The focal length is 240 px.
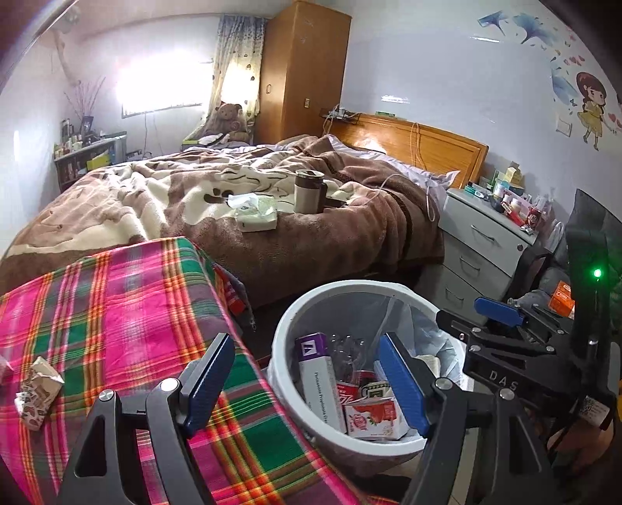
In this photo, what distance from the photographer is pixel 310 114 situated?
1714 millimetres

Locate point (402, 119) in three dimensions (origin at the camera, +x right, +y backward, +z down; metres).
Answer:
(0.606, -1.228, -0.992)

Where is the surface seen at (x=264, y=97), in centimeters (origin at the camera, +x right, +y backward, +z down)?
(-43.9, -186.2, -172.4)

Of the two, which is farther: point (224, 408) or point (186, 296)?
point (186, 296)

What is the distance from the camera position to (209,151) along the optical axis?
133.2 cm

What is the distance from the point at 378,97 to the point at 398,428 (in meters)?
1.952

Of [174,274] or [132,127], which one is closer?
[174,274]

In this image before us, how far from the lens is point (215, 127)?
6.331ft

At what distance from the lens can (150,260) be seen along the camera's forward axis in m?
0.317

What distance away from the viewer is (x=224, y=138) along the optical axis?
1.915 metres

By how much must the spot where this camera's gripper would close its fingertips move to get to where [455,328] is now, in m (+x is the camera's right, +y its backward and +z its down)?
(0.110, -0.022, 0.007)

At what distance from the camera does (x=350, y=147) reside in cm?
164.0

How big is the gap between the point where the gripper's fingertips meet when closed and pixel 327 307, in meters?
0.185

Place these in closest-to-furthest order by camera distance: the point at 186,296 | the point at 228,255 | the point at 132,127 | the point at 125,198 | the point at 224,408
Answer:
the point at 224,408 < the point at 186,296 < the point at 228,255 < the point at 125,198 < the point at 132,127

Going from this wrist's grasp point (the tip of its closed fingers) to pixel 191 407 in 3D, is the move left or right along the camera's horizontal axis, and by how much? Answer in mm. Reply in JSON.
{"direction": "left", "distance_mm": 39}

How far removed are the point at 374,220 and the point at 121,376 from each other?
0.707 metres

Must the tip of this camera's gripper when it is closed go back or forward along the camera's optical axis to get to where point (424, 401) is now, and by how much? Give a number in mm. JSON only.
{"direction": "back", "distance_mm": 63}

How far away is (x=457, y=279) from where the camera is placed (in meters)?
0.816

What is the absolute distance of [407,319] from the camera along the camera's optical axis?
0.327 meters

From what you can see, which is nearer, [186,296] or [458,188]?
[186,296]

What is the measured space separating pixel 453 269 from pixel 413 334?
2.161 ft

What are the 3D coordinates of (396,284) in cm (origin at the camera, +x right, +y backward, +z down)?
(12.7, -33.1, 1.7)

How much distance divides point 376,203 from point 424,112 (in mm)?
1023

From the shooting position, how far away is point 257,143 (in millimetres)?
2221

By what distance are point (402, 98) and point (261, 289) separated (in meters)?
1.605

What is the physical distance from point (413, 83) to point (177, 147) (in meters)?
2.230

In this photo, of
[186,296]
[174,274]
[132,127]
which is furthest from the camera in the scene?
[132,127]
